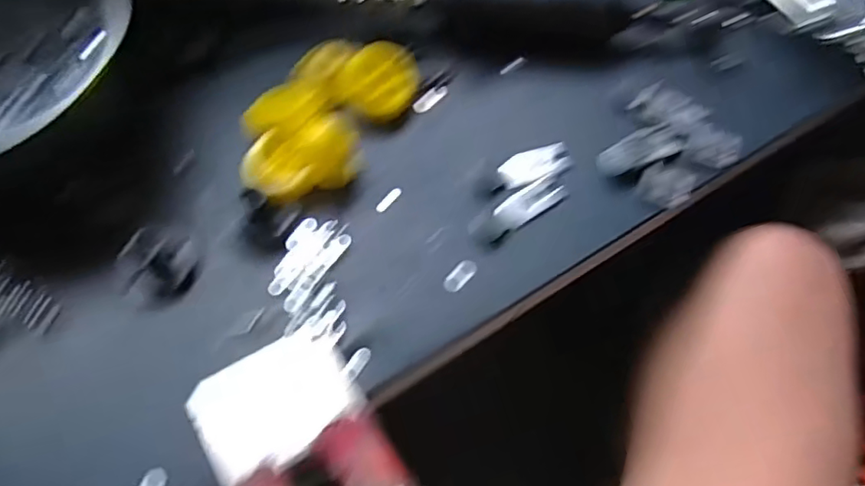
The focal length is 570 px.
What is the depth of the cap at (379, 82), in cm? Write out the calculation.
Opposite edges: (337, 80), (421, 80)
Physical size ≈ 6.0 cm
Size in pixels = 421 − 337 = 84 px
Distance from the camera = focal length × physical size / size in pixels = 570 × 6.0 / 84 = 40.7 cm
